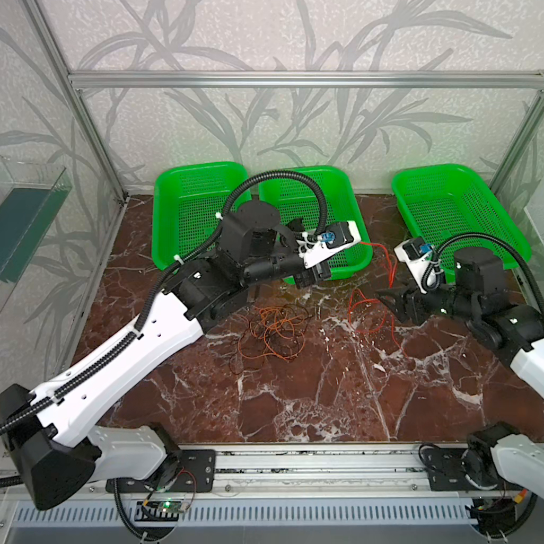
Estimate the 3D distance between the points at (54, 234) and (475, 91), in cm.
112.8
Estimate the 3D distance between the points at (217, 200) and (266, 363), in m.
0.54
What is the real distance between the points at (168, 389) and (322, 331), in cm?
37.0
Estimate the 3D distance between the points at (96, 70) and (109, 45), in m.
0.08
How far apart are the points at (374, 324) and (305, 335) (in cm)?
17.6
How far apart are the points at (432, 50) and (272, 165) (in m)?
0.53
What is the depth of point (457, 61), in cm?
96.3
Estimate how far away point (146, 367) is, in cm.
45.2
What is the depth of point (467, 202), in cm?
118.2
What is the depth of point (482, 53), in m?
0.94
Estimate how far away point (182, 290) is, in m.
0.48
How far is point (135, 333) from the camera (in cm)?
44.4
